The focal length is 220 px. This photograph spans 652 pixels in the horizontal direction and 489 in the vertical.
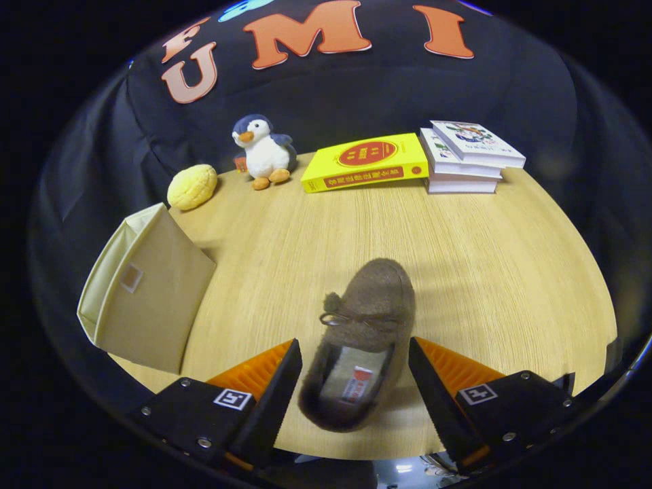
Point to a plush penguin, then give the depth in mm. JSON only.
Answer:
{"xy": [262, 150], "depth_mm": 491}

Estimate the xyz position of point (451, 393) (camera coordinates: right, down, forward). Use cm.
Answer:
(5.2, 7.4, 6.4)

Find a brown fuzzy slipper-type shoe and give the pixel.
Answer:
(364, 339)

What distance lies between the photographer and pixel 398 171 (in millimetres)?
382

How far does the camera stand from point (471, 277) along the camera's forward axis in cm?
25.2

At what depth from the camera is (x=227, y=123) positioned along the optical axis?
0.652m

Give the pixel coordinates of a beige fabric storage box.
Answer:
[147,291]

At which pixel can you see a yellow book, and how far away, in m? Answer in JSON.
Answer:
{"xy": [366, 161], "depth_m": 0.416}

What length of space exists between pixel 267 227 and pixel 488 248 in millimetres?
396

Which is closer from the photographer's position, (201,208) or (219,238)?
(219,238)

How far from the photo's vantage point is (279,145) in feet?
1.627

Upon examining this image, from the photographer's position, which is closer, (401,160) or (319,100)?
(401,160)

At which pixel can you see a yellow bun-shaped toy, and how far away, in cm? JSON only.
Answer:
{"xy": [191, 186], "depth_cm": 53.1}

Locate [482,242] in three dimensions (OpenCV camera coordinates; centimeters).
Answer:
(23.8, -0.7, 28.1)

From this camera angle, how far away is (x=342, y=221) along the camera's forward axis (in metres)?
0.389

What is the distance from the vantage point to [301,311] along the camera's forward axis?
29.3cm

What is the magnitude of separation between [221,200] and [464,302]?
2.064 feet

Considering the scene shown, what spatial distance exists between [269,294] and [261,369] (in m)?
0.233

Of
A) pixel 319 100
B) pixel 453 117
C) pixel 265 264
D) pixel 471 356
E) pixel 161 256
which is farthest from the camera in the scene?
pixel 319 100

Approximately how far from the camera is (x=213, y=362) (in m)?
0.263

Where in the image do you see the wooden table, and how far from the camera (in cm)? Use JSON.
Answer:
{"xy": [490, 272], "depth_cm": 24.7}

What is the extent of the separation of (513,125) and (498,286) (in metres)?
0.606

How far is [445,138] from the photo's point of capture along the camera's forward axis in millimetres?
387
